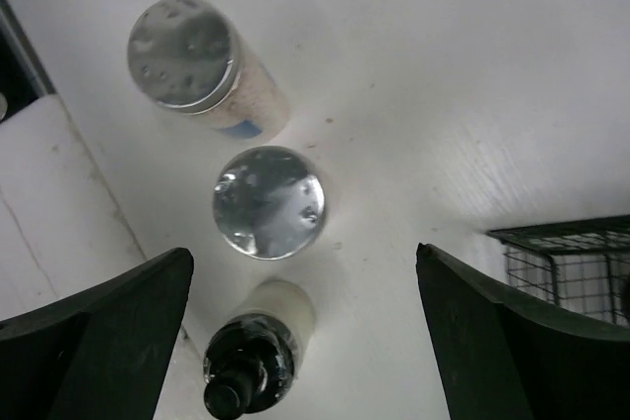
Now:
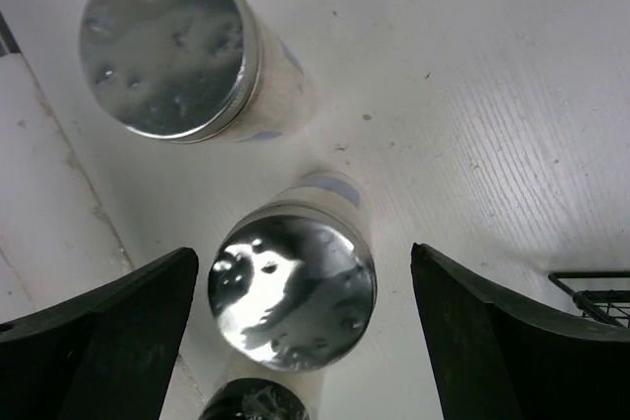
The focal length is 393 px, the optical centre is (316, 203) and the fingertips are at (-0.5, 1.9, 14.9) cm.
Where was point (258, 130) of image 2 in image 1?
[242, 118]
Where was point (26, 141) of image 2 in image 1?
[58, 162]
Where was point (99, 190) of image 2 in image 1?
[118, 196]
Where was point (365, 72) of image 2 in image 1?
[324, 86]
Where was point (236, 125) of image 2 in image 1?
[226, 103]
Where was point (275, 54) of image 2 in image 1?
[253, 60]
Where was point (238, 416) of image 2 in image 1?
[237, 332]
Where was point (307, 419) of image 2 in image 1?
[293, 342]
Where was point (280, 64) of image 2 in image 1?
[257, 68]
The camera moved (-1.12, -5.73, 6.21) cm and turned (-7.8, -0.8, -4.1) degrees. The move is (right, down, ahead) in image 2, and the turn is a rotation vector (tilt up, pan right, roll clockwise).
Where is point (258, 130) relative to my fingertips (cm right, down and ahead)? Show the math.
Same point in image 1: (242, 118)
Lens distortion: small
Without the rotation = (242, 118) rotated by (7.8, 0.8, 4.1) degrees = (253, 55)
Parallax in y = 55 - 130 = -75 px
Pixels from centre = 55 - 203 = -148 px
Depth = (focal length * move down - pixels from centre * move ahead) / parallax = (393 * (-5.73) - (-148) * 6.21) / (-75) = (-2251.89 - (-919.08)) / (-75) = -1332.81 / (-75) = 17.8 cm
Right of the camera = (x - centre x) * depth / focal length = (258 - 316) * 17.8 / 393 = -2.6 cm
Down from the camera = (y - centre y) * depth / focal length = (130 - 203) * 17.8 / 393 = -3.3 cm
Offset = (right, down, depth) - fingertips = (-2.6, -3.3, 17.8) - (-0.5, 1.9, 14.9) = (-2.1, -5.2, 2.9) cm
Would closing now pinch that exact spot? no
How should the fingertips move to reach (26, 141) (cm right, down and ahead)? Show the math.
Same point in image 1: (58, 162)
Lens distortion: small
Without the rotation = (58, 162) rotated by (7.8, 0.8, 4.1) degrees = (65, 89)
Parallax in y = 89 - 141 = -52 px
Pixels from centre = 89 - 203 = -114 px
Depth = (focal length * move down - pixels from centre * move ahead) / parallax = (393 * (-5.73) - (-114) * 6.21) / (-52) = (-2251.89 - (-707.94)) / (-52) = -1543.95 / (-52) = 29.7 cm
Right of the camera ≈ -22.3 cm
Down from the camera ≈ -4.8 cm
Offset = (right, down, depth) - fingertips = (-22.3, -4.8, 29.7) - (-0.5, 1.9, 14.9) = (-21.8, -6.7, 14.8) cm
Would closing now pinch that exact spot? no
